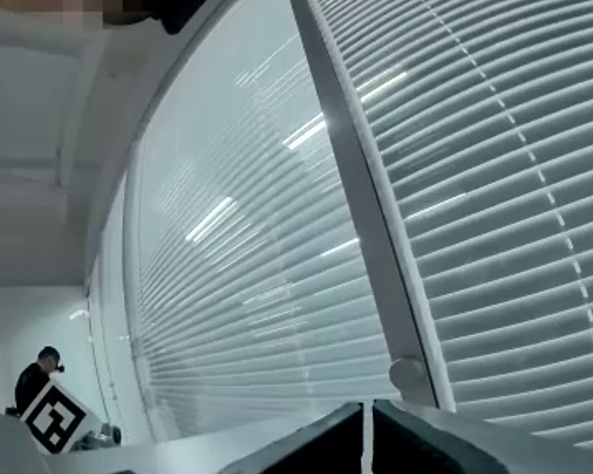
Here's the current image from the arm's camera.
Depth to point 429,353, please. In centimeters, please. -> Its depth is about 19.6 cm.
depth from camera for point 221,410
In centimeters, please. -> The depth is 46.8 cm.
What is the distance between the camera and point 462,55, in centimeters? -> Roughly 22.0 cm from the viewpoint.
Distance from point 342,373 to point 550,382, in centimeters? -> Estimated: 23.3 cm.
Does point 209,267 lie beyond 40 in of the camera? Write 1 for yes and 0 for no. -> 0
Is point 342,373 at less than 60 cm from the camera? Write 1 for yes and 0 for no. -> 1
